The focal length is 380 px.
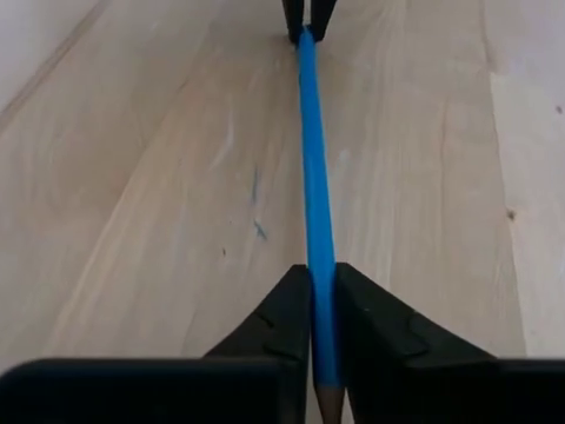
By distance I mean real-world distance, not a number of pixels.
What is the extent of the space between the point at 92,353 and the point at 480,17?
0.26 metres

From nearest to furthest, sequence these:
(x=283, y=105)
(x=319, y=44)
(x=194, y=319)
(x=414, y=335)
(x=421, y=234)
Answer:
(x=414, y=335) < (x=194, y=319) < (x=421, y=234) < (x=283, y=105) < (x=319, y=44)

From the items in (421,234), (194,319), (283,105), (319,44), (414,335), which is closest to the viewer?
(414,335)

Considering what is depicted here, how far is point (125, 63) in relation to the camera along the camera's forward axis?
15.5cm

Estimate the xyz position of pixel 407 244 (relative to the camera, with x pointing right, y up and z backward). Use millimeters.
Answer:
(44, -11, -134)

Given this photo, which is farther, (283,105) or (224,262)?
(283,105)

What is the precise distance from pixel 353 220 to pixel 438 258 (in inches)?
1.27

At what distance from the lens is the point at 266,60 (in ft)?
0.56

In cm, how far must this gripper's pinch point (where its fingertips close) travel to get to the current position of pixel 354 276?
1.6

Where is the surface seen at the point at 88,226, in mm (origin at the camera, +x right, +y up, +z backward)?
(-60, -5, -117)

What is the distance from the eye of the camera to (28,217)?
11.5cm

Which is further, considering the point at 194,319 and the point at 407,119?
the point at 407,119

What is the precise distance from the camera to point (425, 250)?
13.4 centimetres

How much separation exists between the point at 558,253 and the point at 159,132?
15.7cm

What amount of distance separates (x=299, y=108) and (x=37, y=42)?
0.356ft

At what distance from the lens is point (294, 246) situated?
126 mm

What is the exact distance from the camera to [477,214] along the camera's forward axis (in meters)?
0.15

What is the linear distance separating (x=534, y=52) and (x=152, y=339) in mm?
246

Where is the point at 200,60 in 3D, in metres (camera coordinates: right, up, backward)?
(-0.035, 0.065, -0.163)

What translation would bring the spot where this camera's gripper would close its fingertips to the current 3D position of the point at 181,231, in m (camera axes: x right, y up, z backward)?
(-0.042, 0.013, -0.012)

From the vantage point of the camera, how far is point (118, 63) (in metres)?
0.15

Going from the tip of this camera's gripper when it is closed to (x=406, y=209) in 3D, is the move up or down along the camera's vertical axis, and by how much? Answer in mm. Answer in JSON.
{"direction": "up", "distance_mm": 20}

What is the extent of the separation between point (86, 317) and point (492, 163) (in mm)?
164

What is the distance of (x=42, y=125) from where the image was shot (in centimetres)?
13.2

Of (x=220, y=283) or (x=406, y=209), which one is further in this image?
(x=406, y=209)

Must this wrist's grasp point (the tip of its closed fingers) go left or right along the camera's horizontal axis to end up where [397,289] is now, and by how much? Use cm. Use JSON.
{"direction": "right", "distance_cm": 2.7}

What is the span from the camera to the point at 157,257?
0.379 feet
